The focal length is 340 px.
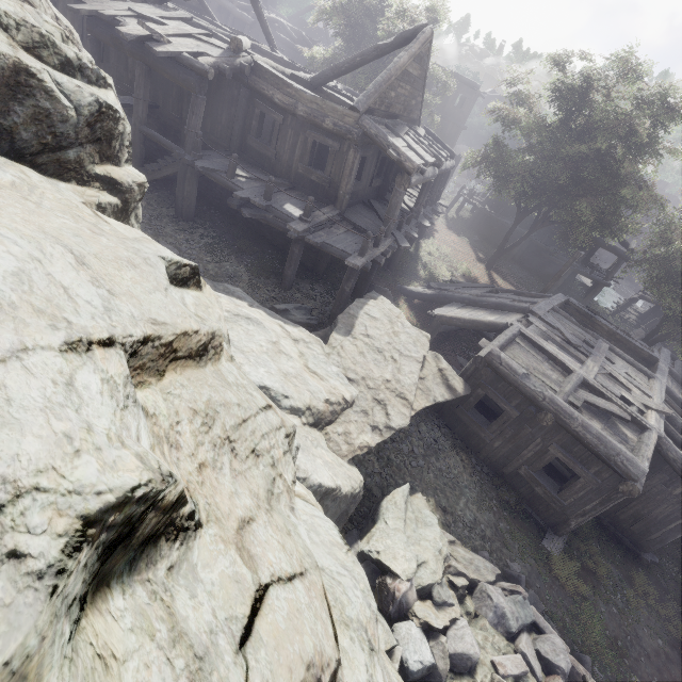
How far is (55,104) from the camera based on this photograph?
153 inches

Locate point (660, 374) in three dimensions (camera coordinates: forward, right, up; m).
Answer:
(12.93, 12.10, -1.27)

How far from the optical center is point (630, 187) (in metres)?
17.1

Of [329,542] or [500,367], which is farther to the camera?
[500,367]

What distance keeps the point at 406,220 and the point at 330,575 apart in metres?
14.7

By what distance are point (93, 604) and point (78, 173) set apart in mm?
5422

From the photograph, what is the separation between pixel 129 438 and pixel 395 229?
13.8 meters

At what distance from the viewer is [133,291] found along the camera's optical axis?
2334 mm

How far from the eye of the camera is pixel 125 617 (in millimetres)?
1140

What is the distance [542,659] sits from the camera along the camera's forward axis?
635 cm

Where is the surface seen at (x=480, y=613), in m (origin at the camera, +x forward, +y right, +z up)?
(6.66, 2.72, -5.32)

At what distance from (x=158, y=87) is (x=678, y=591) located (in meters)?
24.8

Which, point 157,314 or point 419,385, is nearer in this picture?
point 157,314

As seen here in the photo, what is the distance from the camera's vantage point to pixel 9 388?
1156mm

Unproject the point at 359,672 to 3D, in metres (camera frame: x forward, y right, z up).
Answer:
(2.09, 0.11, -2.03)

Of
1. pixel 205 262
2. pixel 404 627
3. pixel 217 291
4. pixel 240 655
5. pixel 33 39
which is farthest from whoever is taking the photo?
pixel 205 262

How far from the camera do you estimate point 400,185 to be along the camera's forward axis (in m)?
11.8

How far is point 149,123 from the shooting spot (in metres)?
14.4

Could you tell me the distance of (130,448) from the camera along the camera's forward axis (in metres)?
1.34

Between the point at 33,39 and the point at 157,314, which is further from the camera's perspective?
the point at 33,39

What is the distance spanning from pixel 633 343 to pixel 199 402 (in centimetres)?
1829

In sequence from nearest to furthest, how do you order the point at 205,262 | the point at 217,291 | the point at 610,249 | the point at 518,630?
1. the point at 518,630
2. the point at 217,291
3. the point at 205,262
4. the point at 610,249

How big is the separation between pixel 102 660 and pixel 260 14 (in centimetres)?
2358
